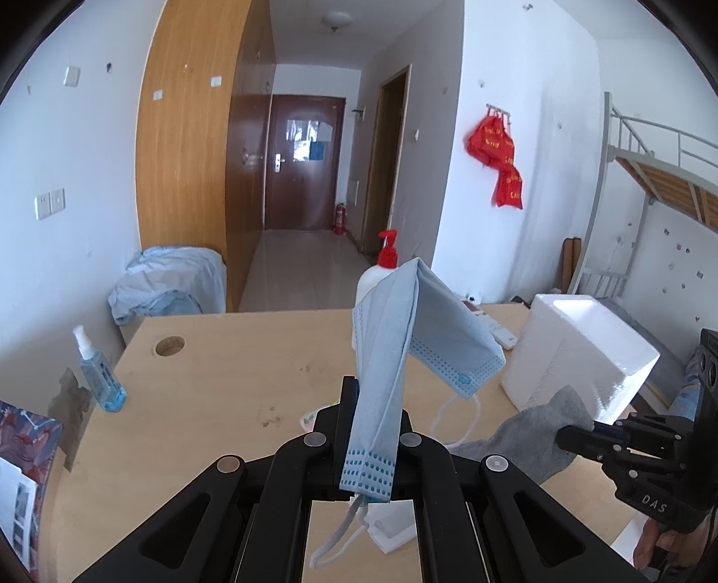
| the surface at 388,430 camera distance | 6 centimetres |
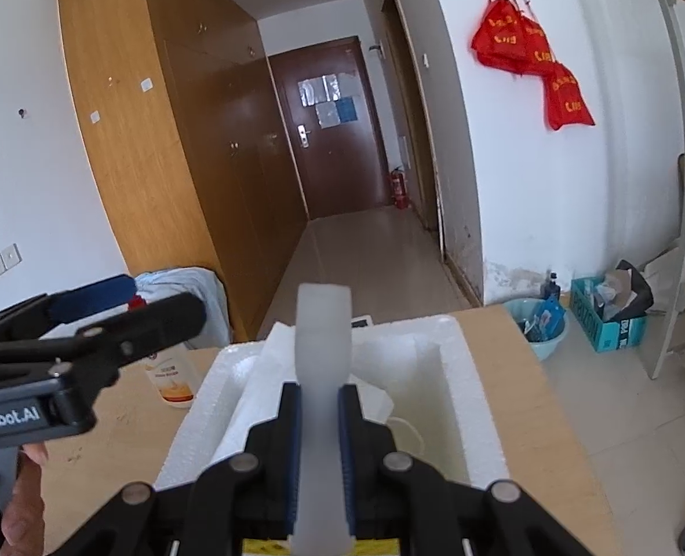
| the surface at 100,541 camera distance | 4 centimetres |
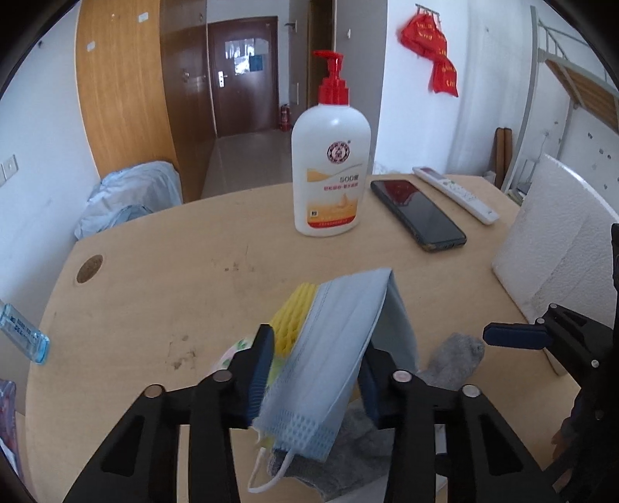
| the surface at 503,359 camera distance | 16 centimetres |
